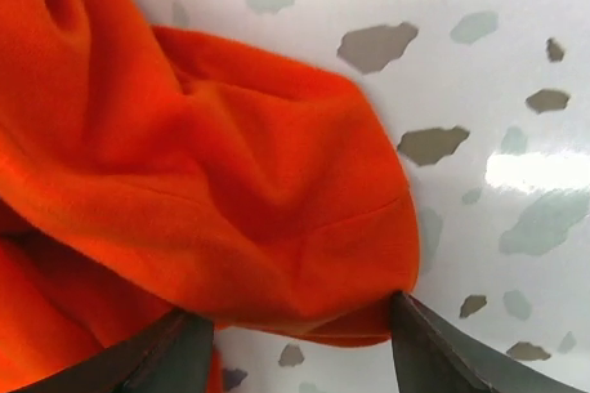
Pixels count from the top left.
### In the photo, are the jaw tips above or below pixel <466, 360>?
above

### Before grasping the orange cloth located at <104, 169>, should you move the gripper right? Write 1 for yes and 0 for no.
0

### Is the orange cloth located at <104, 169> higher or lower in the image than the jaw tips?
higher

